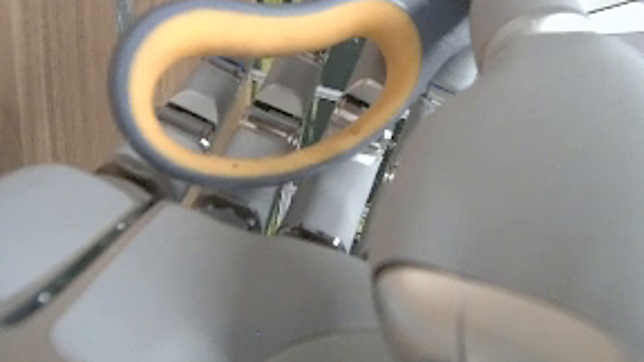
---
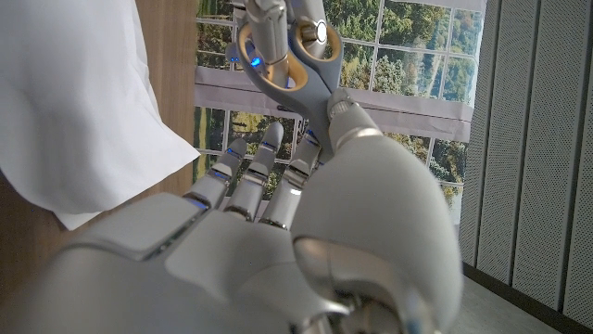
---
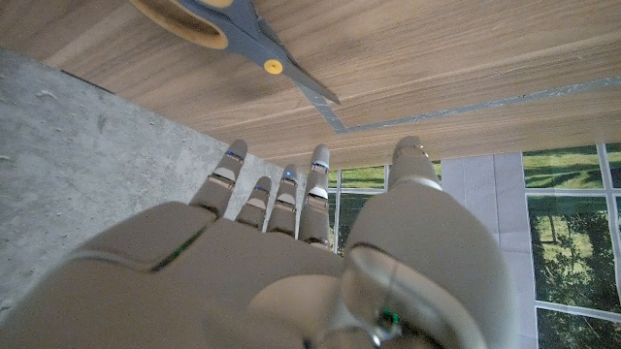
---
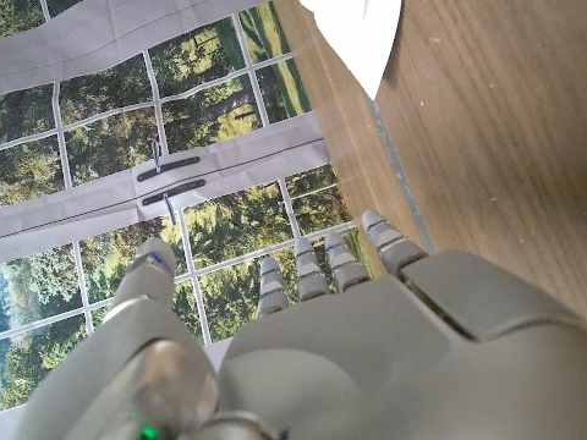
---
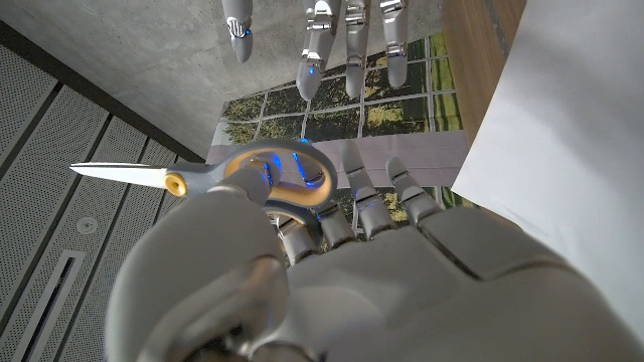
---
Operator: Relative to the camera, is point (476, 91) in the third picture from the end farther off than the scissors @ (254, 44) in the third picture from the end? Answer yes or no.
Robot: Yes
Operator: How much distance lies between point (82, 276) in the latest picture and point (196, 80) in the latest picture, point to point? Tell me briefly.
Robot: Just about 965 millimetres.
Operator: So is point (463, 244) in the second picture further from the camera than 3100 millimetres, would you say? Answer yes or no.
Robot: No
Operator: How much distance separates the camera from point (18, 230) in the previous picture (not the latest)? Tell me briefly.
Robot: Looks like 471 millimetres.
